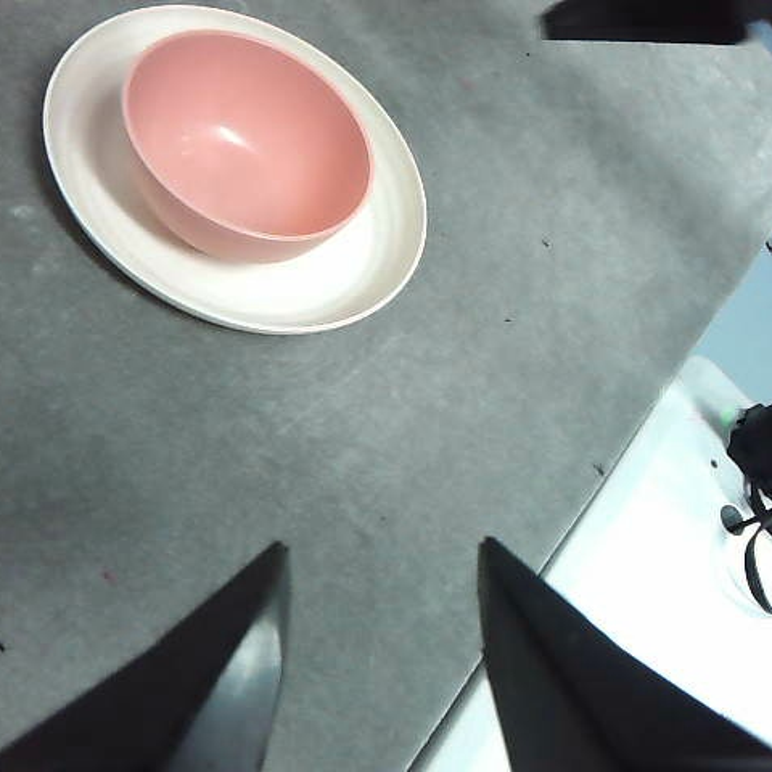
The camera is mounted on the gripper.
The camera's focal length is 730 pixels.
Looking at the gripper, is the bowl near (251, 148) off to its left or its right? left
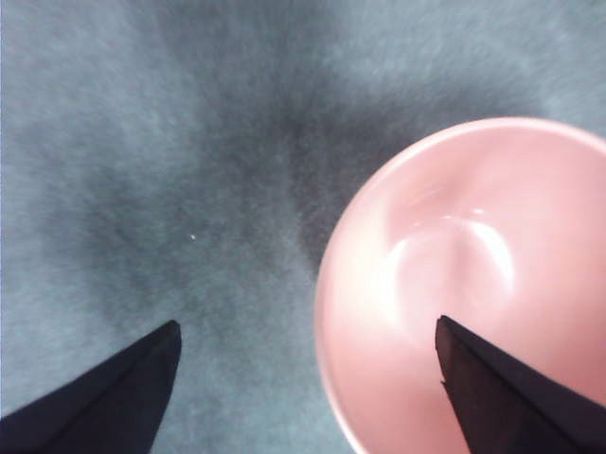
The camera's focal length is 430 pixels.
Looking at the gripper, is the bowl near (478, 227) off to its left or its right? right
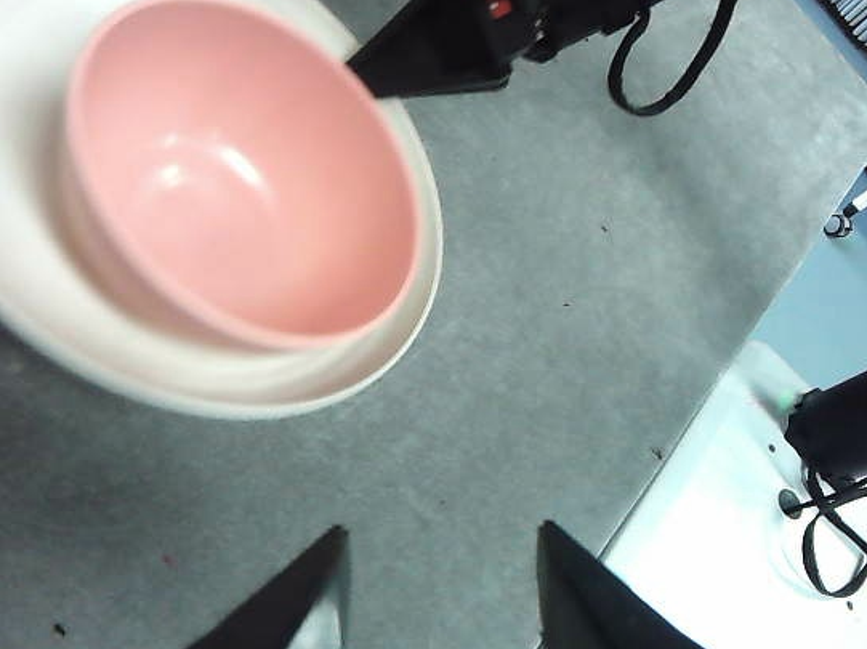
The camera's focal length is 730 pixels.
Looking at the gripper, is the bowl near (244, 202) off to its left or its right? left
